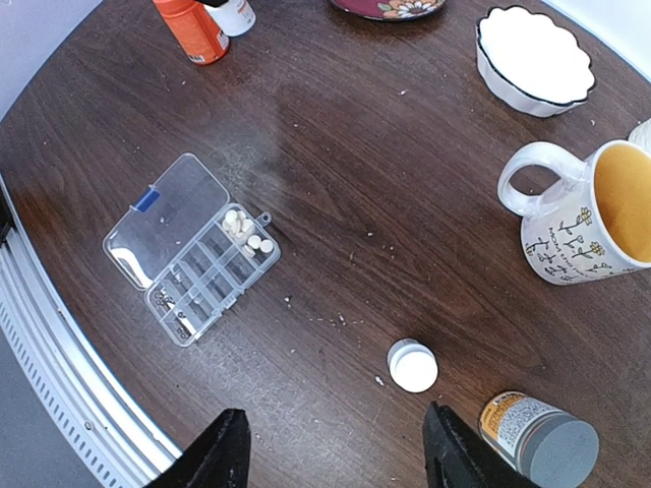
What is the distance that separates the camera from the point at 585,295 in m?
0.262

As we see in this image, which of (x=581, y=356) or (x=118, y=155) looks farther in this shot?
(x=118, y=155)

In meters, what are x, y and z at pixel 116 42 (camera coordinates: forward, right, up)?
(0.394, -0.325, 0.302)

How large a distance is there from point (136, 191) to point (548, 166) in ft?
1.236

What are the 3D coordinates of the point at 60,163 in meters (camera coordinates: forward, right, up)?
(0.355, -0.361, 0.104)

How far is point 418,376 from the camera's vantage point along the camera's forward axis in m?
0.211

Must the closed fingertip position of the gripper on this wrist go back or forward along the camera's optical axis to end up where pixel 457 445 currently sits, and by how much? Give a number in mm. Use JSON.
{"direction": "back", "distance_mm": 24}

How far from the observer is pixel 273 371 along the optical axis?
0.914 ft

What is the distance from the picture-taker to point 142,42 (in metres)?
0.384

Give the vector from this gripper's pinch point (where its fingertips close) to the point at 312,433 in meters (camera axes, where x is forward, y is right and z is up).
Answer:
(0.172, -0.017, -0.110)

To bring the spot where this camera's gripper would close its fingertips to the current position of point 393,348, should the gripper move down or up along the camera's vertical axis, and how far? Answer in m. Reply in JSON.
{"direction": "down", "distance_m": 0.031}

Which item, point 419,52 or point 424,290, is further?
point 419,52

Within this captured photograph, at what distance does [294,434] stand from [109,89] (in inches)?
18.53

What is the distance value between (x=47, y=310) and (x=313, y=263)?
33.4 centimetres

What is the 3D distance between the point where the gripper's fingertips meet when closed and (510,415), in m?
0.184

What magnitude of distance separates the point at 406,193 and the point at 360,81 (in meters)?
0.130

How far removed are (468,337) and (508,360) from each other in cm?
4.4

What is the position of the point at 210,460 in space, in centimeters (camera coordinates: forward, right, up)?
(6.4, -2.7, -4.9)

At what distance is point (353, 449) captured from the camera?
0.258 meters

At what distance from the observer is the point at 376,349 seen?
0.275 metres

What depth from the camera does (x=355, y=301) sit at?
28.5cm

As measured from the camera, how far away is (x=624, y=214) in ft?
0.700

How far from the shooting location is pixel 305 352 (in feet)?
0.917

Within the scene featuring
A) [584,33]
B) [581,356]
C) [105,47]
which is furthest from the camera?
[105,47]

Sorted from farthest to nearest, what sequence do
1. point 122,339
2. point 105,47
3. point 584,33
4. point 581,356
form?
point 105,47 > point 584,33 > point 122,339 > point 581,356

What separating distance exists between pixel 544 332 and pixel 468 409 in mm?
96

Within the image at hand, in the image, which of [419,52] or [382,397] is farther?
[419,52]
